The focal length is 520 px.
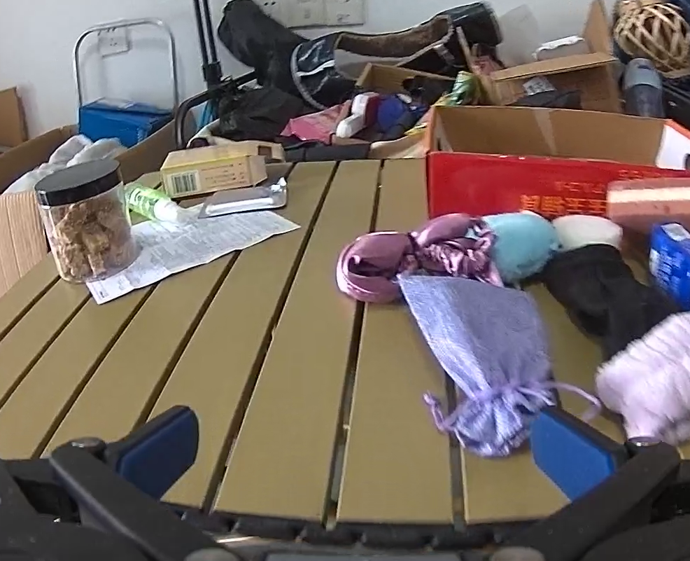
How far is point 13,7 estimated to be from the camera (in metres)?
1.12

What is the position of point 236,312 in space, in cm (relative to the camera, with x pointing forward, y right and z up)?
(38.8, -8.1, -2.4)

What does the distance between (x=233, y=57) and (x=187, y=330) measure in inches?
37.59

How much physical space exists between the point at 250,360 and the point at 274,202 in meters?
0.27

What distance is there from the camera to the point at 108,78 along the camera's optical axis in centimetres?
122.2

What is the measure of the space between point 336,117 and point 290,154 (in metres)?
0.17

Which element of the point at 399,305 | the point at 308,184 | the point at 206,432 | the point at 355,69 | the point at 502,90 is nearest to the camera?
the point at 206,432

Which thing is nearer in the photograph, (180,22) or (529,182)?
(529,182)

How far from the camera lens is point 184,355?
1.134 feet

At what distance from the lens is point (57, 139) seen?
124.4 centimetres

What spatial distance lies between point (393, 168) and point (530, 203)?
9.18 inches

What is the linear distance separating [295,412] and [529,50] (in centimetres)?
98.2

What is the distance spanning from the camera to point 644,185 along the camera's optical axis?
0.37 meters

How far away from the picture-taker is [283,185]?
601 millimetres

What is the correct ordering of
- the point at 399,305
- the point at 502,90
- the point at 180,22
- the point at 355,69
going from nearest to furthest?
the point at 399,305, the point at 502,90, the point at 355,69, the point at 180,22

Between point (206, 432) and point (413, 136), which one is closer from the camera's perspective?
point (206, 432)

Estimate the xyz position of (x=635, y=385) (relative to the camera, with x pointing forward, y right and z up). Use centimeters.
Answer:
(23.5, 14.8, -5.4)

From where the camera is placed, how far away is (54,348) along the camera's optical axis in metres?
0.36

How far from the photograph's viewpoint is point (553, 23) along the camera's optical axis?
3.442ft

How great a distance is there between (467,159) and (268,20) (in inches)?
32.18

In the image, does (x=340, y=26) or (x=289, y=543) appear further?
(x=340, y=26)

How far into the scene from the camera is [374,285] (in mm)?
363

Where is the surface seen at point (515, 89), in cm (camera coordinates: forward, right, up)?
(80.0, 28.2, 32.0)
